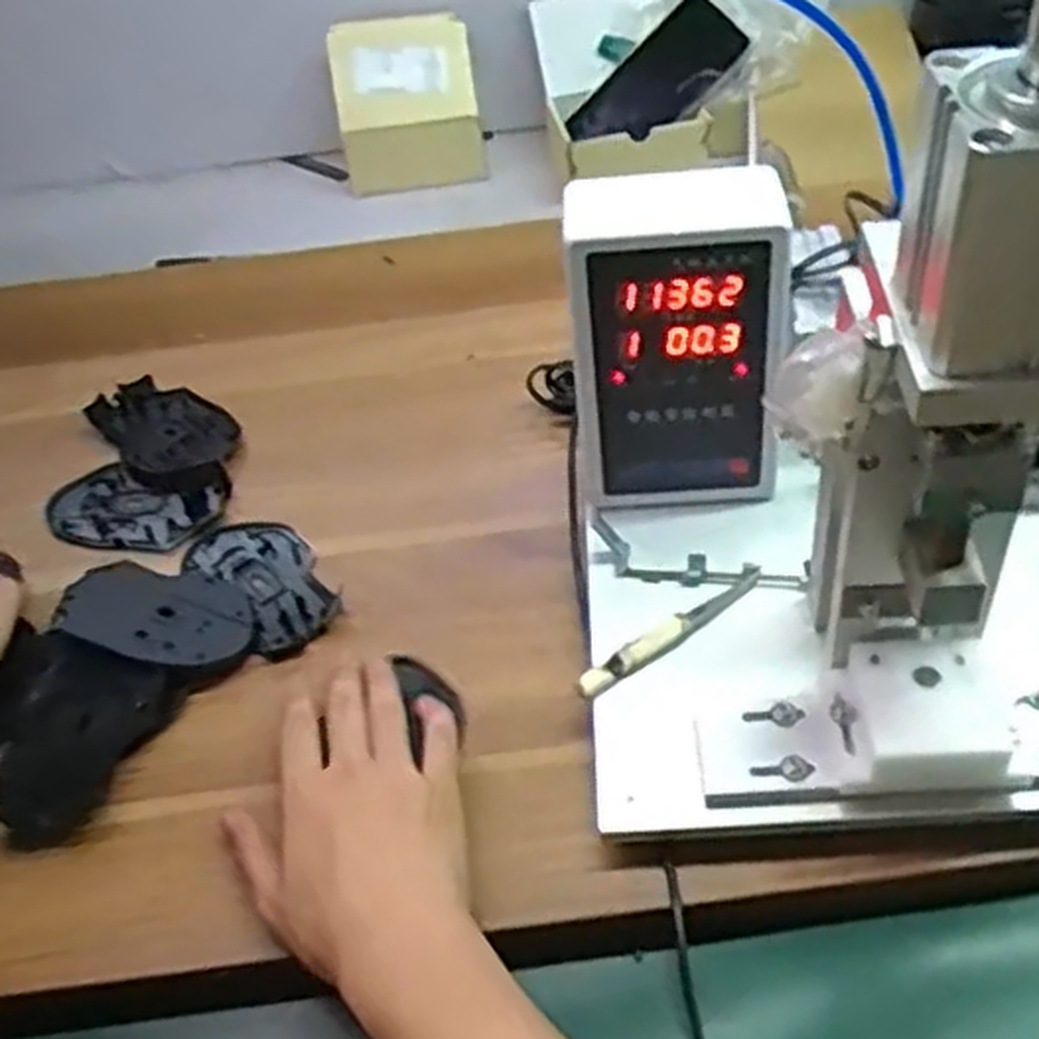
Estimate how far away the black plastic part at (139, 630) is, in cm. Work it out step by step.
Endpoints: (74, 581), (252, 652)
Real size ≈ 10.5 cm
Size in the image = √((252 − 74)² + (652 − 581)²) = 192 px
Focal length ≈ 1160 px
Depth = focal length × real size ÷ size in the image = 1160 × 10.5 ÷ 192 = 63.4 cm
